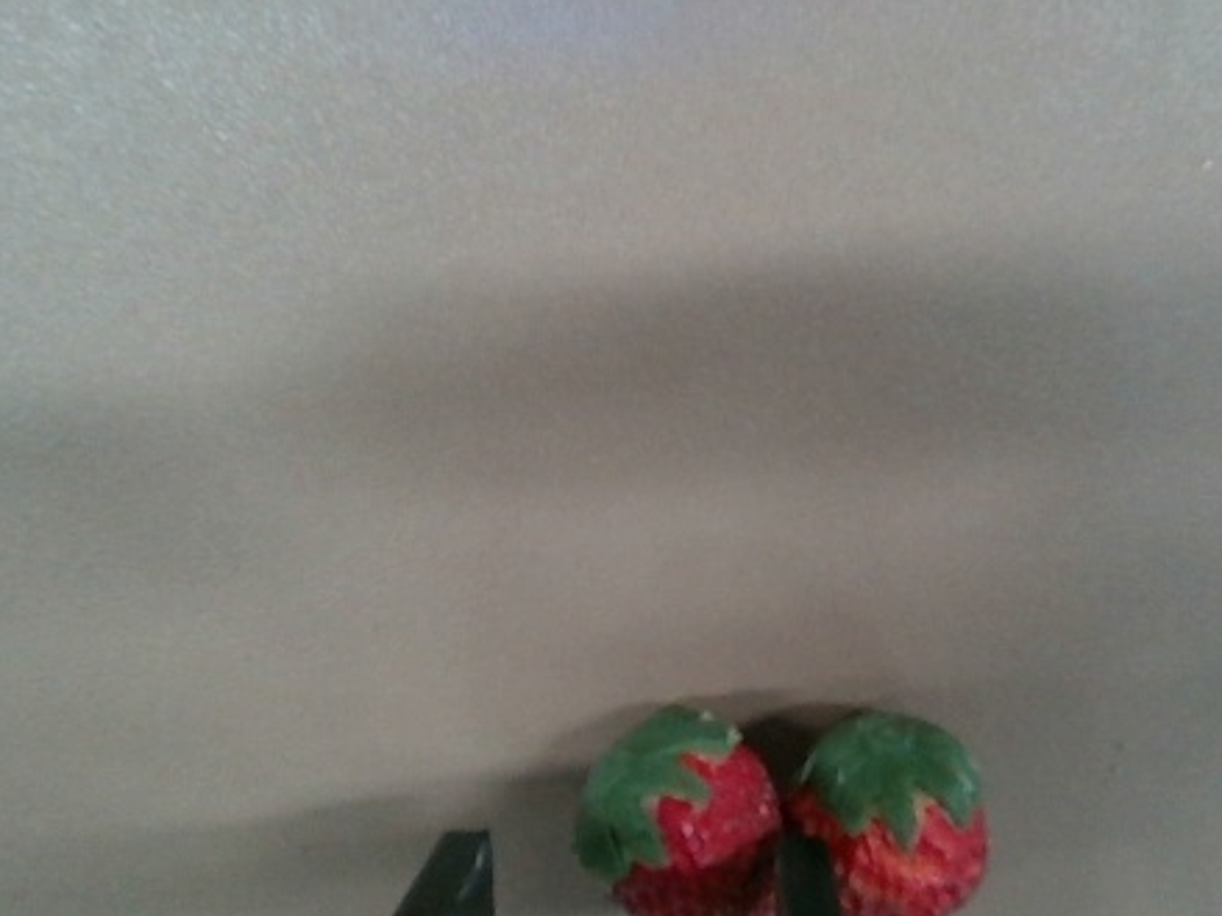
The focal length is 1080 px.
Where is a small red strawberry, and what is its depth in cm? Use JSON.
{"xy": [886, 797], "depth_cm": 15.3}
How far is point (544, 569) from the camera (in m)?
0.161
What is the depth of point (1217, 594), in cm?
17.7
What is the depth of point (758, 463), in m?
0.161
